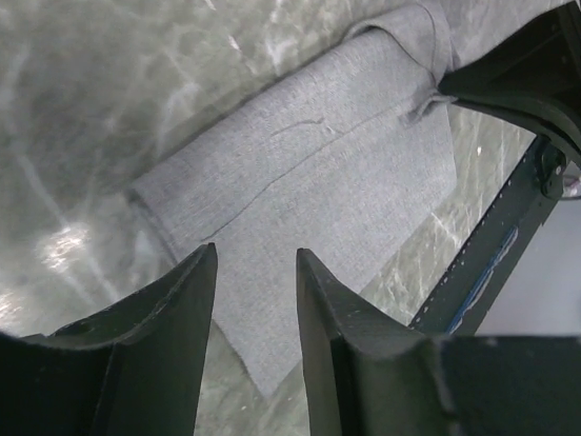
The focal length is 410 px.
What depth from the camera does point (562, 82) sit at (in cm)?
22.9

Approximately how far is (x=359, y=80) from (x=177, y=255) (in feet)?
0.548

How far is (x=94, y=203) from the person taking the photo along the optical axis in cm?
19.8

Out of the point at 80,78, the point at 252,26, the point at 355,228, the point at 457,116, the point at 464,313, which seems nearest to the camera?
the point at 80,78

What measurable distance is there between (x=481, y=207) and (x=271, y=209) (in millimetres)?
284

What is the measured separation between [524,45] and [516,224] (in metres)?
0.302

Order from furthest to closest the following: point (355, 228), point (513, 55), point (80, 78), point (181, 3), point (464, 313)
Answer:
point (464, 313) > point (355, 228) > point (513, 55) > point (181, 3) > point (80, 78)

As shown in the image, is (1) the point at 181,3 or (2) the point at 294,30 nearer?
(1) the point at 181,3

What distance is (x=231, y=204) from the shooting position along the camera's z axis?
0.806 feet

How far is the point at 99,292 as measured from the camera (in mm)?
210

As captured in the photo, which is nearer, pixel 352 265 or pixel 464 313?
pixel 352 265

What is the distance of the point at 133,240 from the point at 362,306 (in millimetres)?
157

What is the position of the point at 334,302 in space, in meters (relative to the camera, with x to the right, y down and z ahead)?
(0.010, 0.019, 0.094)

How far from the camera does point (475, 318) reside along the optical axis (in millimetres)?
488

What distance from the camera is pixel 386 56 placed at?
0.287 metres

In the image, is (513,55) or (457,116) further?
(457,116)

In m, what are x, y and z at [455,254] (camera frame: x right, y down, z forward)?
(0.171, 0.038, 0.436)

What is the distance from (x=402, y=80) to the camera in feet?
0.999

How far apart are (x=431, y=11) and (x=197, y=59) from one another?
0.582 ft

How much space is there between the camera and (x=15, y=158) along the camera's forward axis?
0.567 ft

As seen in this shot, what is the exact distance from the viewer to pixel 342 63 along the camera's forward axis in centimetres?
26.6

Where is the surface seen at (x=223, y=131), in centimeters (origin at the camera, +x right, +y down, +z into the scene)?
(-3.8, -4.9, 23.2)

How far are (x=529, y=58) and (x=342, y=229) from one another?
0.160 metres
